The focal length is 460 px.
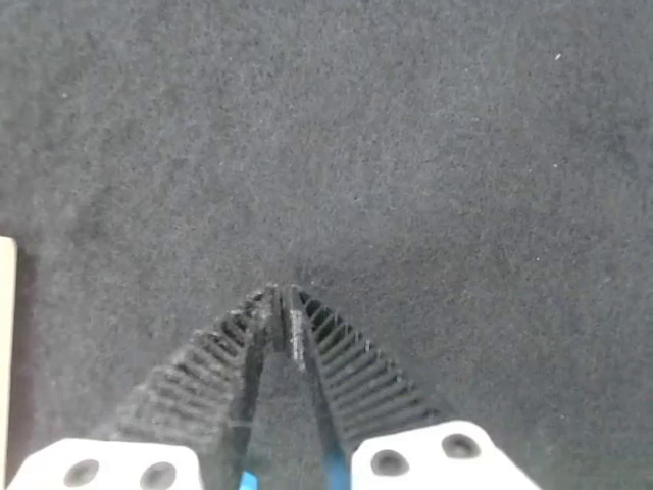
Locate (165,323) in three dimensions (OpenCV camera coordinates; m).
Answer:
(-0.043, 0.024, 0.128)

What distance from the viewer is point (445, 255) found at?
13.4 cm

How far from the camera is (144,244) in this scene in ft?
0.412

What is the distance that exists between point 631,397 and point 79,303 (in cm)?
16.6

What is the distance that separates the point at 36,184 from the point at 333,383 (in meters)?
0.094

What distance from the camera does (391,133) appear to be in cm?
13.0

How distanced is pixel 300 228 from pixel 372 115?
37 millimetres

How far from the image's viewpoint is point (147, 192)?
0.409ft

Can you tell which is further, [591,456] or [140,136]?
[591,456]

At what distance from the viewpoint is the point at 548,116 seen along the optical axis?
13.4 cm

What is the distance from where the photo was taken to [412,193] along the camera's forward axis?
132mm

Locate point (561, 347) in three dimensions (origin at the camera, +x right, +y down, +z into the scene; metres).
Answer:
(0.073, 0.033, 0.140)

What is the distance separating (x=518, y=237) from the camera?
136 mm

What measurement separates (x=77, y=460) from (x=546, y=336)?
0.413 ft

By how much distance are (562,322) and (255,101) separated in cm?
11.0

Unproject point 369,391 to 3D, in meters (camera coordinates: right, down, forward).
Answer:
(0.009, 0.028, 0.086)

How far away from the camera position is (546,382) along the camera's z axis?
0.141 m

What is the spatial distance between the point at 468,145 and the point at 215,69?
0.073m

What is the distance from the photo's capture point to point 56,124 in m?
0.121
